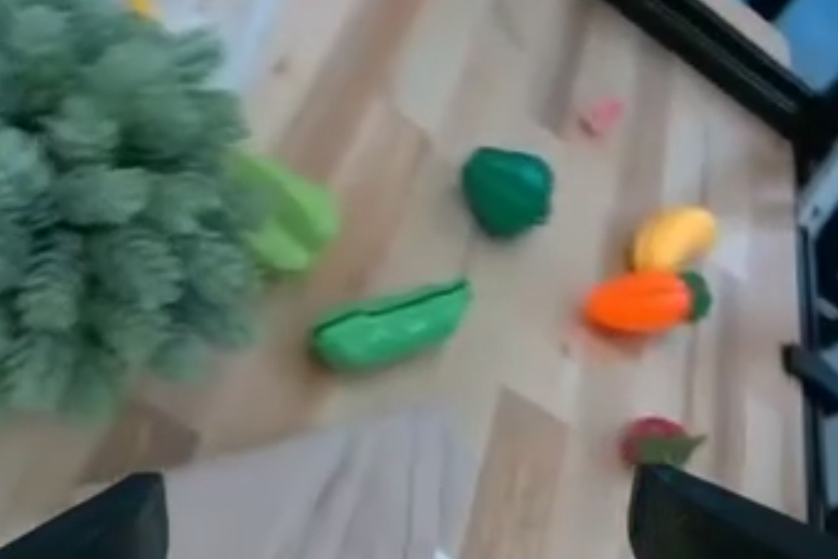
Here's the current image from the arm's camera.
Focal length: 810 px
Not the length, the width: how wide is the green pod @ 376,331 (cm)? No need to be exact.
3 centimetres
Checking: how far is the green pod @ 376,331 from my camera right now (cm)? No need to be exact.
38 centimetres
